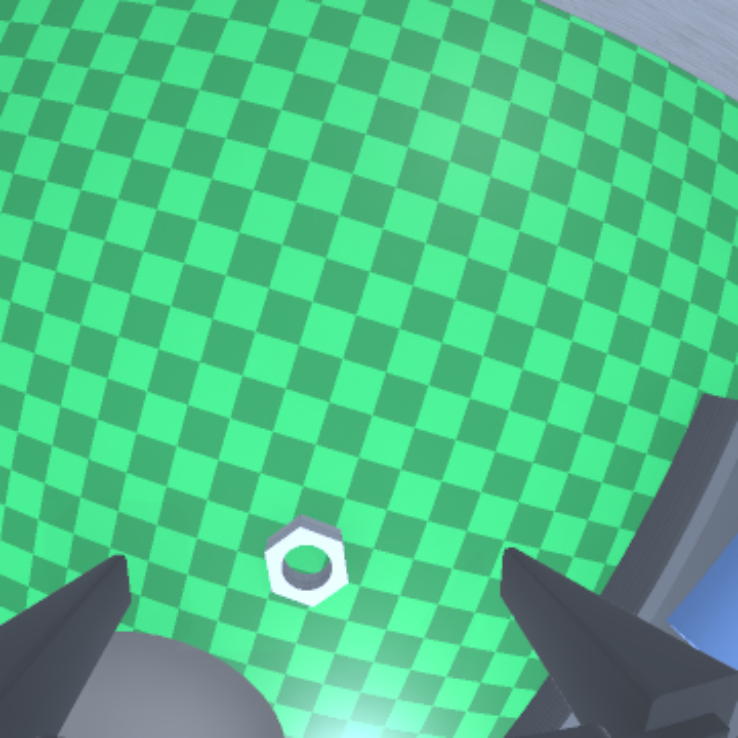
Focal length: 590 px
What movement along the gripper's own three axes takes its tips to the spot at pixel 513,488 (cm)?

right: 5.3 centimetres, then up: 1.9 centimetres, then forward: 1.3 centimetres

Should the end effector go left or right so it's aligned with the spot at pixel 663,85?

right

The gripper needs to line up with the nut; what side-to-side move does that take (cm)?

left: 0.4 centimetres

Do the fingers need to come up or go down in the wrist cam's view to aim at the spot at pixel 663,85?

up

Along the line the hand is pointing, how far ahead of the fingertips does the nut lie (cm)?

0.8 centimetres

Estimate the distance between the camera and the spot at pixel 663,85. Answer in cm.

14.2 centimetres

